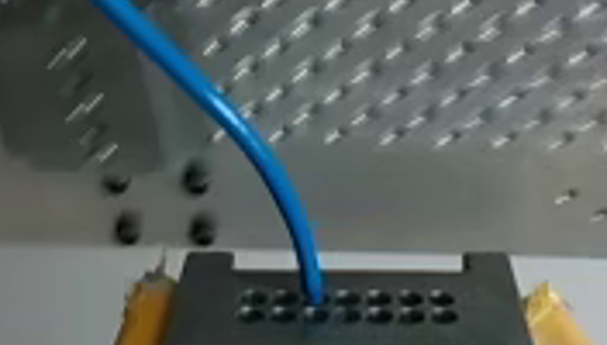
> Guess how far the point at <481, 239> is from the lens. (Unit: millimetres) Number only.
410
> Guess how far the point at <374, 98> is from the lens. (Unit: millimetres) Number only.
355
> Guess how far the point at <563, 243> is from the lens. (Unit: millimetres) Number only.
410
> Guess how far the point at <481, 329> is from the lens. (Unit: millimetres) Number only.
116
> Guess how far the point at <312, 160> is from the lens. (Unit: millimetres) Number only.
378
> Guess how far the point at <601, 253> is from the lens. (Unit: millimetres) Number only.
414
